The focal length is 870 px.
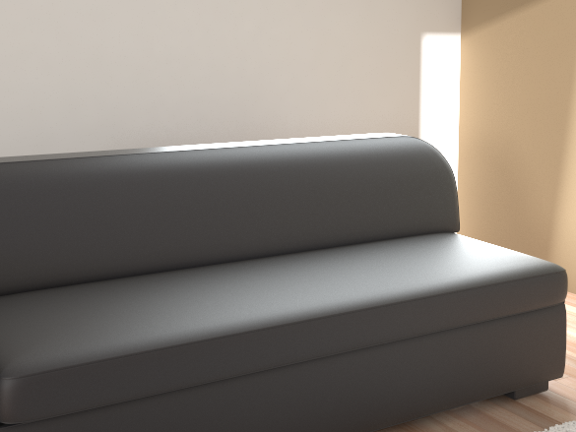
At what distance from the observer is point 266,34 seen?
418 centimetres

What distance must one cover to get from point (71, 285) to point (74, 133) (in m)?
1.19

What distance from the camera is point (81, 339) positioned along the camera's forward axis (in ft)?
7.60

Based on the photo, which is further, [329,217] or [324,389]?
[329,217]

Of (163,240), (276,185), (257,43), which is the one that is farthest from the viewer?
(257,43)

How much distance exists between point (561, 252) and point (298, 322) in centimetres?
234

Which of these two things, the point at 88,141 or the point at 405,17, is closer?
the point at 88,141

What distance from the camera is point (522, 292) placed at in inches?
119

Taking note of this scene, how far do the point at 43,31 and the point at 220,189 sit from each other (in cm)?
117

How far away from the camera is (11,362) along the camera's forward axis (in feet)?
7.16

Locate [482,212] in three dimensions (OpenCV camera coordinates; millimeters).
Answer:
(1080, -27, 4886)

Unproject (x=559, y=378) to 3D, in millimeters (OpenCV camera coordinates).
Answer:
(1009, 592, 3385)

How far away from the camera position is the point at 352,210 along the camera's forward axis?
3.35m

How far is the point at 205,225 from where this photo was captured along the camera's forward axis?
9.92 ft

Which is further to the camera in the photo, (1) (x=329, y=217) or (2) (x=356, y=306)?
(1) (x=329, y=217)

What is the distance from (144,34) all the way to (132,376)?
199 cm

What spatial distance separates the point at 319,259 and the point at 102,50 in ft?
4.69

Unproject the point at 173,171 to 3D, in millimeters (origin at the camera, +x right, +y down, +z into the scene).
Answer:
(-399, -155, 3040)

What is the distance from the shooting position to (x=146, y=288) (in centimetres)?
274

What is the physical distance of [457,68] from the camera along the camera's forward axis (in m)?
4.88

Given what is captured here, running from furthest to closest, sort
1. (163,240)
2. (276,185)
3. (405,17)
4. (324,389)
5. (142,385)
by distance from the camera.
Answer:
(405,17)
(276,185)
(163,240)
(324,389)
(142,385)

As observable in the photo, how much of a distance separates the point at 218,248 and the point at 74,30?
1.31 meters

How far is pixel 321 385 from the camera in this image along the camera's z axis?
2.66 metres
